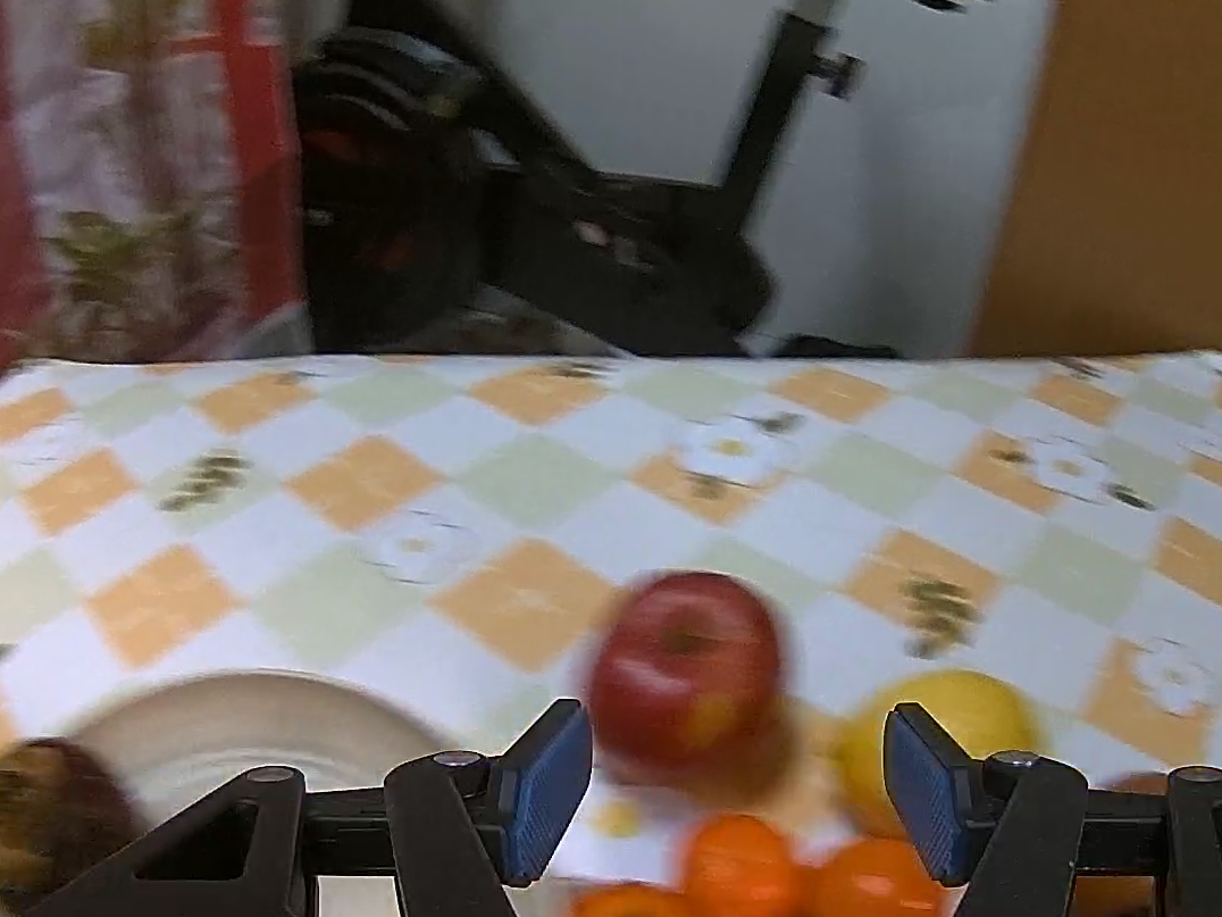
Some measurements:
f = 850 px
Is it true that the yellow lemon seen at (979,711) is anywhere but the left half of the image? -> Yes.
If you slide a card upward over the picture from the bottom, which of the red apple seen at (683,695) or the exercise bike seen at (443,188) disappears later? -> The exercise bike.
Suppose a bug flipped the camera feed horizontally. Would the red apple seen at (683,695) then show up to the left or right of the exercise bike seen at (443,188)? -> Left.
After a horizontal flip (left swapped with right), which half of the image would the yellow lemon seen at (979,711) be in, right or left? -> Left.
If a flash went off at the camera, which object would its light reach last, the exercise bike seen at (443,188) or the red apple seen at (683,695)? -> The exercise bike.
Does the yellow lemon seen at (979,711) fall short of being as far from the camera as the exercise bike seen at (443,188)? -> Yes.
